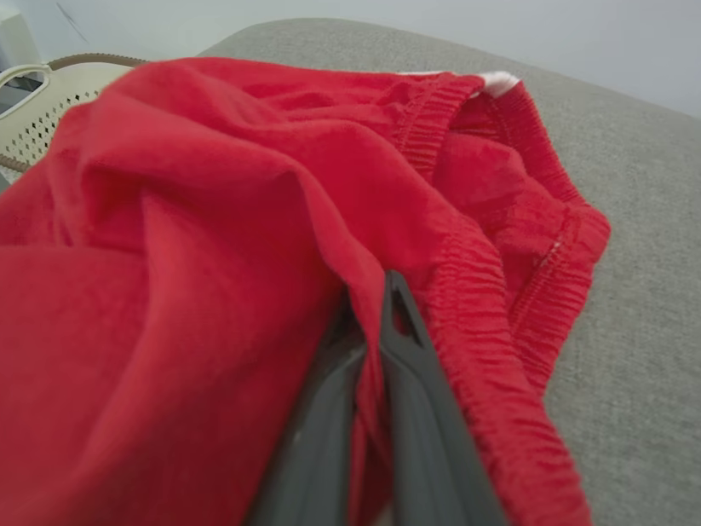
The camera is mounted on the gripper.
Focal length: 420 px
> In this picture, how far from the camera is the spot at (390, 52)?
~8.4 inches.
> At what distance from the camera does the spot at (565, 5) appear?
~13.4 inches.
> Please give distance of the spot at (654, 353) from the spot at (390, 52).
~7.2 inches.
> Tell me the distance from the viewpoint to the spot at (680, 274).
~4.8 inches.
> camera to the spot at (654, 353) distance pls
~4.1 inches.
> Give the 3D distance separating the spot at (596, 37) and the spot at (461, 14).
~4.9 inches.
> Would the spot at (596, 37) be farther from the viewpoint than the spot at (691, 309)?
Yes.
